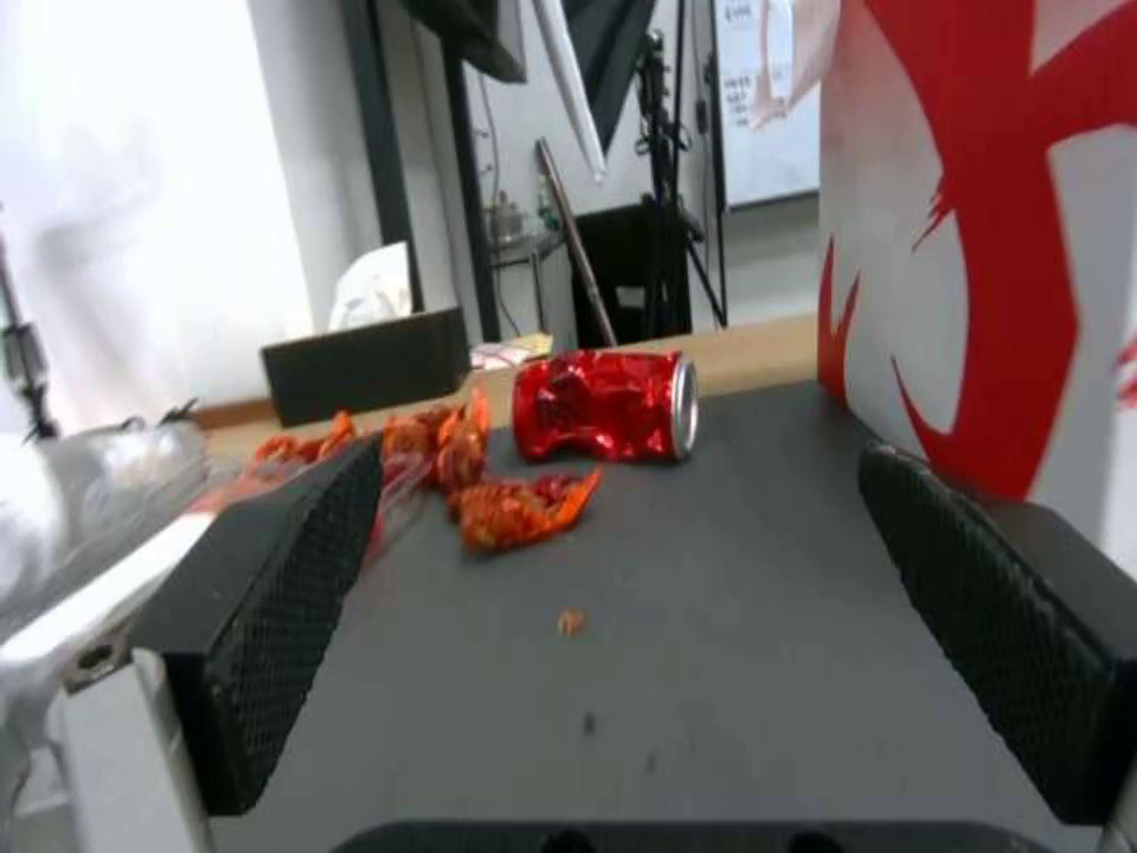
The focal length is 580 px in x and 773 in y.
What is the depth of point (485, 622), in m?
0.294
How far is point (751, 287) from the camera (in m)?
2.668
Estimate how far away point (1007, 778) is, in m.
0.168
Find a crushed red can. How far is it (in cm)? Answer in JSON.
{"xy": [622, 406], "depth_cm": 42.4}
